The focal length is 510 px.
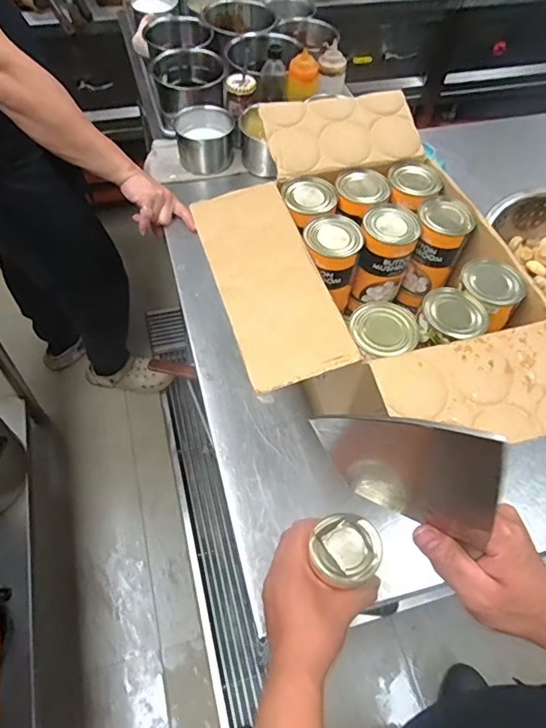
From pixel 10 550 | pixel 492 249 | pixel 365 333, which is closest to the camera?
pixel 365 333

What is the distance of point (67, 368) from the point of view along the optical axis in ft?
5.494

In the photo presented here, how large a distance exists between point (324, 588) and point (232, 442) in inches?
9.76

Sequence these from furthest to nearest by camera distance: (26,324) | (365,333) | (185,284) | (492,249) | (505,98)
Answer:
(505,98) → (26,324) → (185,284) → (492,249) → (365,333)

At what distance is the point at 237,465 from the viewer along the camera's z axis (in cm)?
68.0

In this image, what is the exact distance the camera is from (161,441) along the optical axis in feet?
5.164

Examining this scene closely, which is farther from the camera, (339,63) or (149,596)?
(149,596)

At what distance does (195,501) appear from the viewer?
1.490 meters

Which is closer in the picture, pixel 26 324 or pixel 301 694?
pixel 301 694

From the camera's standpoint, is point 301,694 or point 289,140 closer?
point 301,694

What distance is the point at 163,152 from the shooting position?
105.8cm

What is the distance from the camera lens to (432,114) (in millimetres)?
2052

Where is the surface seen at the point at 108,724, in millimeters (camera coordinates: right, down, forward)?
(-376, 825, 1164)

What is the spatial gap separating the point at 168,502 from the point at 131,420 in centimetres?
30.6

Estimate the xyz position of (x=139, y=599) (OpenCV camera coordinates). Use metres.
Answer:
(-0.347, 0.613, 1.324)

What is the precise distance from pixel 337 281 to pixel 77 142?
0.540 metres

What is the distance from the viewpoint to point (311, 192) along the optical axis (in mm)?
655

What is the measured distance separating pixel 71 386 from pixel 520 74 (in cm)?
207.7

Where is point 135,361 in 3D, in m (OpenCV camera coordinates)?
(-0.438, -0.007, 1.617)

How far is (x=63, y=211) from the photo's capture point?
1.178 m

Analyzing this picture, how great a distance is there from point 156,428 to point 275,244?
112.3cm

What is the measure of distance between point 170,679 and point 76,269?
1.048m

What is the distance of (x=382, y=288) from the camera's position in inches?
26.41
